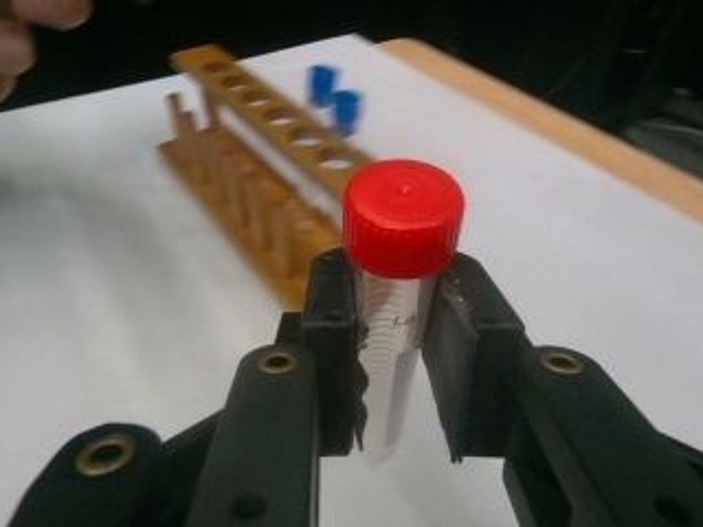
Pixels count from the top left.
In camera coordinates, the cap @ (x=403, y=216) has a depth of 6.5 centimetres.
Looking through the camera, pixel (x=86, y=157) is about 41.3 centimetres away.
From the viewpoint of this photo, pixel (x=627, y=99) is 153.8 centimetres away.
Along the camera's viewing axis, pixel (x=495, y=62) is 153.9 centimetres out.
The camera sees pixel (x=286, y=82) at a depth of 52.9 centimetres.
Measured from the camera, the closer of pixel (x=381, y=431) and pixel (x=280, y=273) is pixel (x=381, y=431).
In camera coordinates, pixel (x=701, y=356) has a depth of 28.2 centimetres.
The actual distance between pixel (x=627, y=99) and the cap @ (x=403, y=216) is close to 179.2 centimetres.
